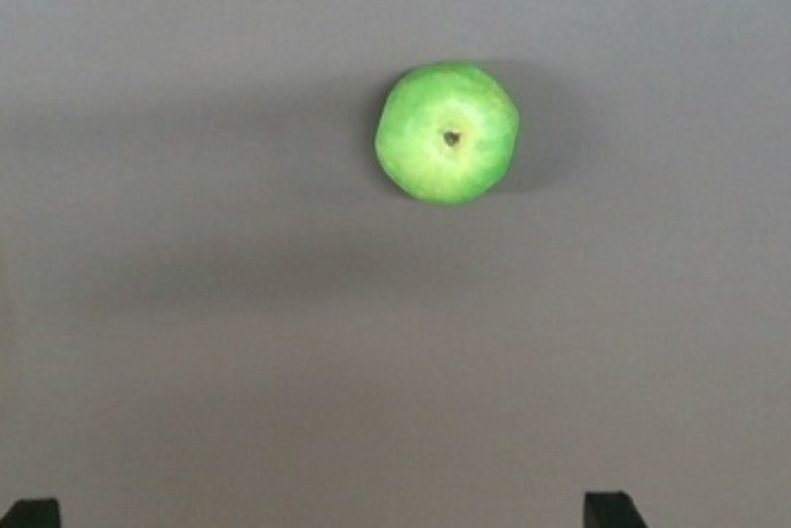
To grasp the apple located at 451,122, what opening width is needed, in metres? 0.071 metres
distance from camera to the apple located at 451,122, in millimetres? 450 millimetres
